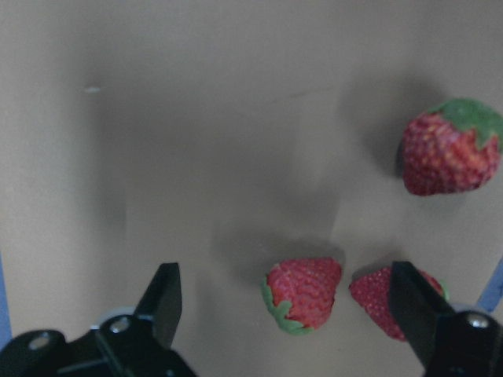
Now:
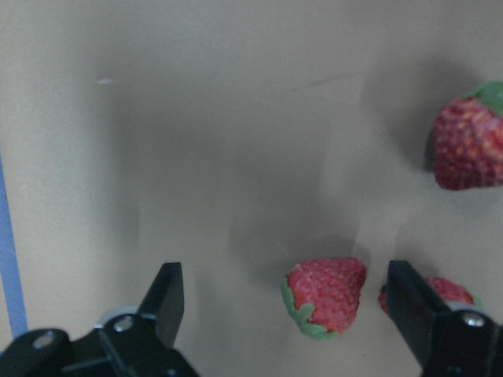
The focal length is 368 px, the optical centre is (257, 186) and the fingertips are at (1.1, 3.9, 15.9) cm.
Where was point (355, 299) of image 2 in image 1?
[330, 296]
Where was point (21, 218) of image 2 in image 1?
[7, 219]
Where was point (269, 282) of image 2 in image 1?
[250, 280]
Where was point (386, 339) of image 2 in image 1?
[360, 334]
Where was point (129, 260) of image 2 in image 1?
[114, 260]
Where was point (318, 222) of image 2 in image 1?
[296, 224]
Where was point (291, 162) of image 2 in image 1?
[271, 168]
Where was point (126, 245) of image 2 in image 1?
[111, 245]
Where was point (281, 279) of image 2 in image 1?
[261, 277]
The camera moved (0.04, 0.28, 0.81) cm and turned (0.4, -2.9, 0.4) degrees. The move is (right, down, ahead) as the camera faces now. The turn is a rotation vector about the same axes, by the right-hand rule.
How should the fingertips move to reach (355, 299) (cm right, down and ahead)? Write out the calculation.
In image 1: (330, 296)
Lens distortion: small
Corrected for the turn = (330, 296) rotated by (-0.4, 2.9, -0.4) degrees = (351, 300)
Parallax in x = 351 - 355 = -4 px, too small to triangulate
Depth by eye ~ 14.0 cm
Right of the camera = (x - centre x) * depth / focal length = (355 - 257) * 14.0 / 368 = 3.7 cm
Down from the camera = (y - centre y) * depth / focal length = (299 - 186) * 14.0 / 368 = 4.3 cm
Offset = (right, down, depth) - fingertips = (3.7, 4.3, 14.0) - (1.1, 3.9, 15.9) = (2.6, 0.4, -1.9) cm
Between the fingers? maybe
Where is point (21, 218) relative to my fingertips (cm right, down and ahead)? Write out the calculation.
In image 1: (7, 219)
Lens distortion: small
Corrected for the turn = (7, 219) rotated by (-0.4, 2.9, -0.4) degrees = (33, 222)
Parallax in x = 33 - 21 = 12 px
Pixels from centre = 33 - 257 = -224 px
Depth = (focal length * move right - pixels from centre * move ahead) / parallax = (368 * 0.04 - (-224) * 0.81) / 12 = (14.72 - (-181.44)) / 12 = 196.16 / 12 = 16.3 cm
Right of the camera = (x - centre x) * depth / focal length = (21 - 257) * 16.3 / 368 = -10.5 cm
Down from the camera = (y - centre y) * depth / focal length = (218 - 186) * 16.3 / 368 = 1.4 cm
Offset = (right, down, depth) - fingertips = (-10.5, 1.4, 16.3) - (1.1, 3.9, 15.9) = (-11.6, -2.5, 0.4) cm
Between the fingers? no
